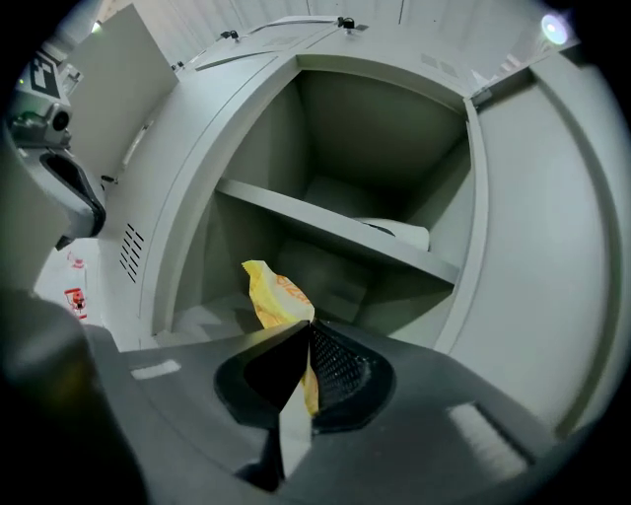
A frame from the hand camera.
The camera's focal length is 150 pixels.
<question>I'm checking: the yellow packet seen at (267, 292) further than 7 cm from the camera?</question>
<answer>yes</answer>
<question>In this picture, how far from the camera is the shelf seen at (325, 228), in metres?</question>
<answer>0.147 m</answer>
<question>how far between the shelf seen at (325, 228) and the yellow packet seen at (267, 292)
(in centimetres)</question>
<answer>8.3 cm</answer>
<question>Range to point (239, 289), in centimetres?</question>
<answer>33.9 cm</answer>
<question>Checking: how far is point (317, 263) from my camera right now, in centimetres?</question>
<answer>49.8 cm</answer>
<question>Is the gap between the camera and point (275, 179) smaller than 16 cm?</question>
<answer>no</answer>
